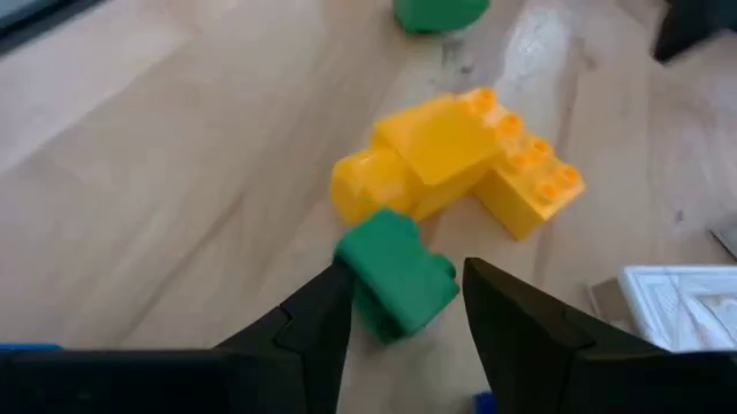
Checking: how far is the yellow brick near column 454, row 161 from my camera right now? 13 cm
i need the depth for the small green brick near column 396, row 276 10 cm
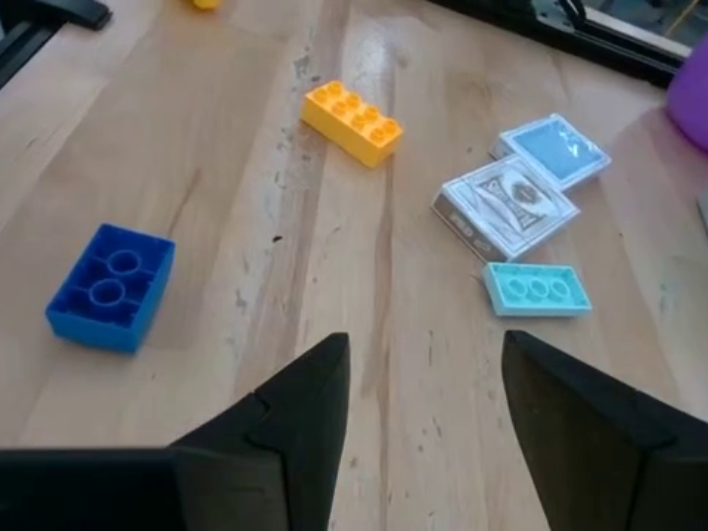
Checking: how far is the teal brick near column 539, row 288 from my camera right now? 28 cm
i need the depth for the spot at column 471, row 124 39 cm
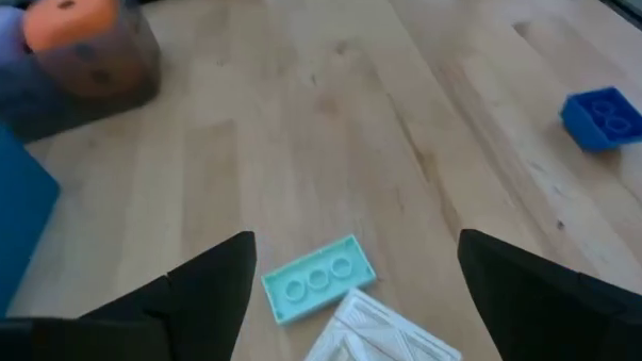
Checking: how far is the spot at column 131, row 44 from my camera right now? 32 cm
i need the depth for the spot at column 87, row 125 35 cm
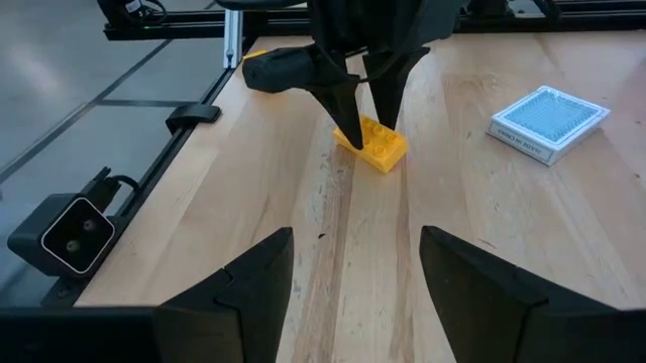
Checking: how far is the brick near column 375, row 146 from my camera right now? 29 cm
i need the depth for the spot at column 475, row 308 7 cm
